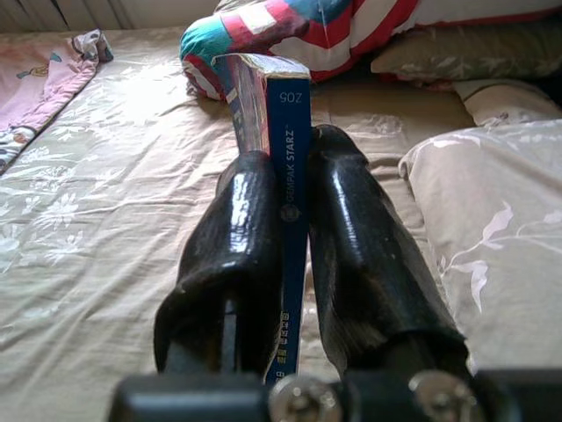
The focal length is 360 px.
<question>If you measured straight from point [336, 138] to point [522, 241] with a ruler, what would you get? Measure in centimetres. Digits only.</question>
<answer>41.5</answer>
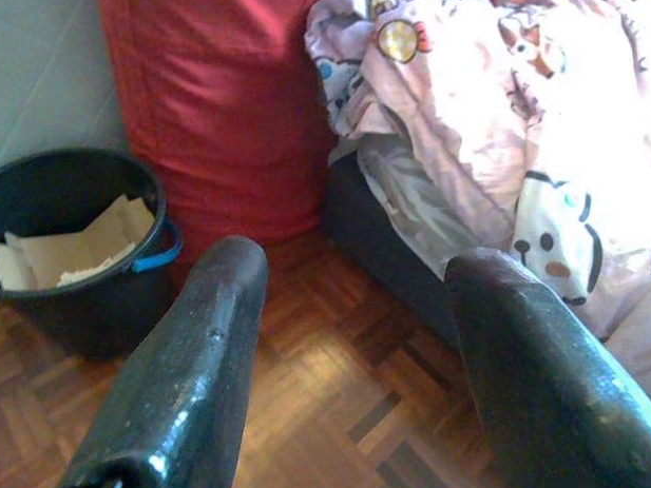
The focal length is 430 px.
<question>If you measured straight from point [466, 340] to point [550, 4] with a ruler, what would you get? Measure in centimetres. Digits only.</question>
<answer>108.1</answer>
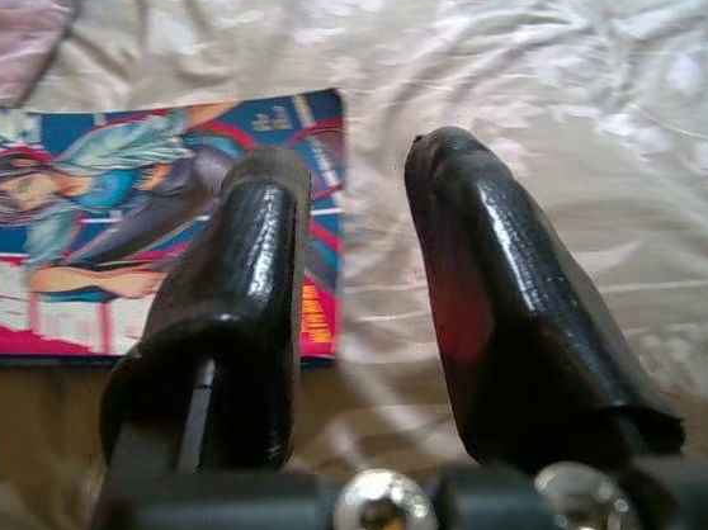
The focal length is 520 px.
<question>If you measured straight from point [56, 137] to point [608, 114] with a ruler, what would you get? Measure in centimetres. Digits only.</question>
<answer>31.6</answer>
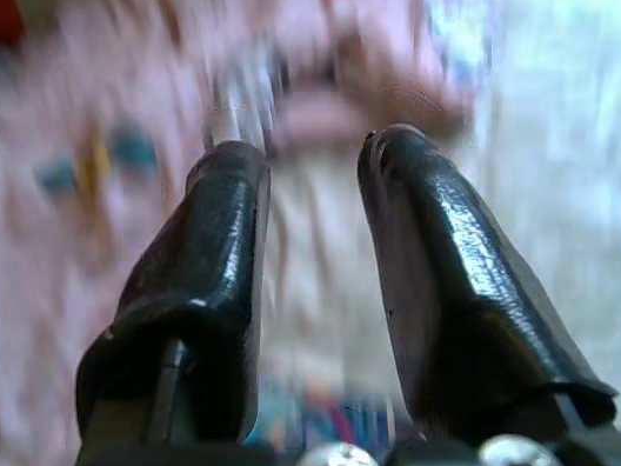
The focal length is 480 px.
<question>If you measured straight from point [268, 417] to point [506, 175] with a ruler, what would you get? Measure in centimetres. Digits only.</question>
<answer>33.6</answer>
